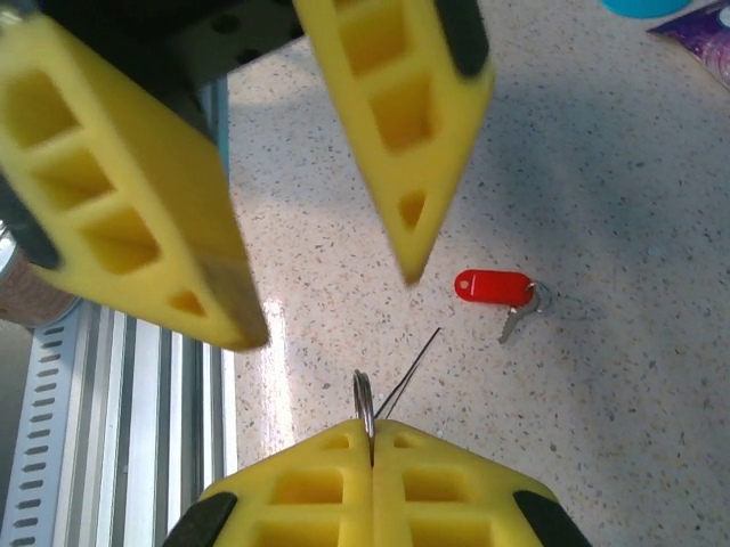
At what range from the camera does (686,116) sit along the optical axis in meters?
0.31

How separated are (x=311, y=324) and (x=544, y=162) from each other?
19.8 centimetres

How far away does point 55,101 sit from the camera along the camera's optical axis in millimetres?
71

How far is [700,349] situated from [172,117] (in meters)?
0.29

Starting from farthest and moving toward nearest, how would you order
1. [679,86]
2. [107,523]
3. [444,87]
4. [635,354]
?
[679,86] → [107,523] → [635,354] → [444,87]

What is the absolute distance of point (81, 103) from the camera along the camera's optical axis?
0.07 meters

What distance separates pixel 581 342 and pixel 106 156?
264mm

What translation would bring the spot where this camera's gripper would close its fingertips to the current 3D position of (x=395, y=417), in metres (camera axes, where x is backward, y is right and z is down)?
(-0.177, 0.016, 0.050)

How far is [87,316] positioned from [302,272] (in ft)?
0.57

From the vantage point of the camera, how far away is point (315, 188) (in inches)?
13.56

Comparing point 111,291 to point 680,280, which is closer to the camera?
point 111,291

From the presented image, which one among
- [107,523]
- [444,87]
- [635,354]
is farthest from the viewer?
[107,523]

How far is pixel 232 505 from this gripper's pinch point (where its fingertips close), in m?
0.04

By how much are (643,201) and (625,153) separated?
39 millimetres

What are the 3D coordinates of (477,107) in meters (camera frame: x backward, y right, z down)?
(-0.071, 0.018, -0.027)

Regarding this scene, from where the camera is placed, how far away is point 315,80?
1.273ft

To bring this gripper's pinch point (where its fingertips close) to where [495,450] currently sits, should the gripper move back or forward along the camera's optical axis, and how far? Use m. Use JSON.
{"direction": "forward", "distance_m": 0.159}

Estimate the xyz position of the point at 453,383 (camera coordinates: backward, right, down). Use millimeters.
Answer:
(-270, 52, 64)

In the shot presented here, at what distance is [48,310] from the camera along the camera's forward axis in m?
0.33

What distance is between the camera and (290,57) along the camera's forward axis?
1.330 ft

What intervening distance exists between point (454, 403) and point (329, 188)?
182mm

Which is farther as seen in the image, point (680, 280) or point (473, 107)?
point (680, 280)

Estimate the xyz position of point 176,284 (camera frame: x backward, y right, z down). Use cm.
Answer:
(-7.7, -3.3, 0.1)

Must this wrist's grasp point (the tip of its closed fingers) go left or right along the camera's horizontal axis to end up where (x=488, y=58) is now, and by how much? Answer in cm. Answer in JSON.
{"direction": "right", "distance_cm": 1.8}

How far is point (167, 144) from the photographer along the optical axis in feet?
0.30

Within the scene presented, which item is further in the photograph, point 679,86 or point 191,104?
point 679,86

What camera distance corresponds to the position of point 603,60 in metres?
0.34
